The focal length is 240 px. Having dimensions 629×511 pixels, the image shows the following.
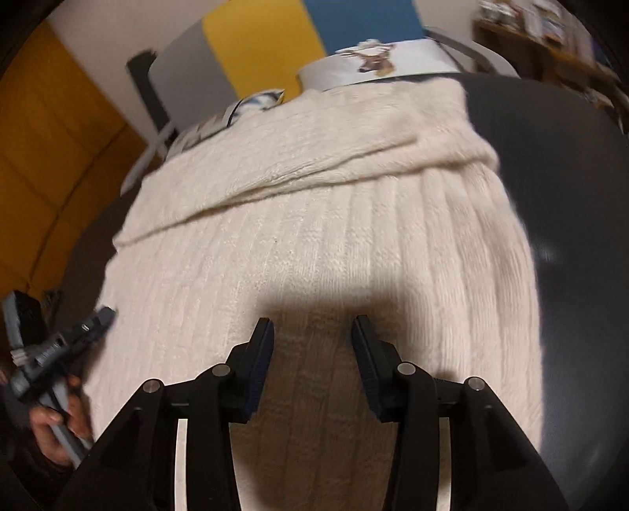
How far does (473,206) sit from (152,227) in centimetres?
33.3

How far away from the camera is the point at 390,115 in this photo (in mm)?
185

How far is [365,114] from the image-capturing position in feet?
0.652

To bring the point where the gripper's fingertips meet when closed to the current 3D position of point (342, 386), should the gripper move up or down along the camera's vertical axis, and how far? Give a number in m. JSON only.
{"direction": "down", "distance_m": 0.026}

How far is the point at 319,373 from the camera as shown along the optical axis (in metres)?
0.119

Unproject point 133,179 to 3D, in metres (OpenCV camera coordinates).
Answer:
(-0.685, -0.325, 0.715)

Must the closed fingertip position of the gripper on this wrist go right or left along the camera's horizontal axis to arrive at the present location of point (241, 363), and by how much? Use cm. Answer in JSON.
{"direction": "left", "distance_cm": 2.8}

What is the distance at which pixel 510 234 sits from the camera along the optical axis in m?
0.110

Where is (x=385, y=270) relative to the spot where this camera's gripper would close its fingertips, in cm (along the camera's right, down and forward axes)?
(4.2, -3.3, 0.5)

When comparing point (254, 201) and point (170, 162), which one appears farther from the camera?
point (170, 162)

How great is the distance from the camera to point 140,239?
0.273 metres

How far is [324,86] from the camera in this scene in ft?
1.888

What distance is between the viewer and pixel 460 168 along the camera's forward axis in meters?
0.146

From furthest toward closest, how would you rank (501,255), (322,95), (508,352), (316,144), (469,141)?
(322,95), (316,144), (469,141), (501,255), (508,352)

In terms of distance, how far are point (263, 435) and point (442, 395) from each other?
9.7 centimetres

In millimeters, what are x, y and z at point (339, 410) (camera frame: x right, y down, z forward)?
(14, 73, 105)

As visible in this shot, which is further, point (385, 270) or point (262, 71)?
point (262, 71)

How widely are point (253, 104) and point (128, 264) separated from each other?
0.688 m

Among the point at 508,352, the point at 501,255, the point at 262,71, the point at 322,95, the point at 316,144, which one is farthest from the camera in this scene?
the point at 262,71

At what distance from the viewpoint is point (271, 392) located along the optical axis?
12.1cm

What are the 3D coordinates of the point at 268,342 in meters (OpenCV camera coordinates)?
(-0.020, 0.038, 0.110)

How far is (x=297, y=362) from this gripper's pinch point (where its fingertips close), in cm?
2.0

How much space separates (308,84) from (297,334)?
31.01 inches

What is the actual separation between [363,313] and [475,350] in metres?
0.064

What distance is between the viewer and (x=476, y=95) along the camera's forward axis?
8.14 inches

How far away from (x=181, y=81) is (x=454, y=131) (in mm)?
1129
